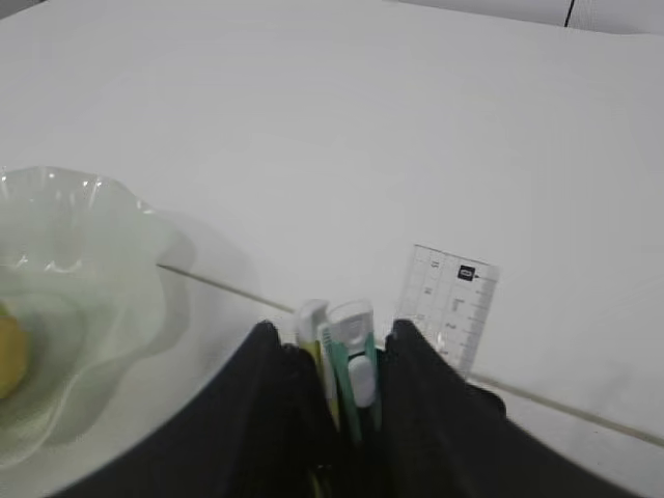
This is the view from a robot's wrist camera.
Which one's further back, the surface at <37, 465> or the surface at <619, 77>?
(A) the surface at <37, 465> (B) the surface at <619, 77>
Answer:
(B) the surface at <619, 77>
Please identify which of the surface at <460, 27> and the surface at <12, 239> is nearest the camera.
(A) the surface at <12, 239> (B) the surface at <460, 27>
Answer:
(A) the surface at <12, 239>
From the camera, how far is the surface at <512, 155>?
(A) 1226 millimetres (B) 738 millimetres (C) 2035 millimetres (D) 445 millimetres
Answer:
(D) 445 millimetres
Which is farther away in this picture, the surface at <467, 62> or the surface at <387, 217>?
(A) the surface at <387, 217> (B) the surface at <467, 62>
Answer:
(B) the surface at <467, 62>
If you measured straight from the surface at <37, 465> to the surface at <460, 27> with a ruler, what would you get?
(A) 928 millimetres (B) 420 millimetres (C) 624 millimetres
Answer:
(C) 624 millimetres
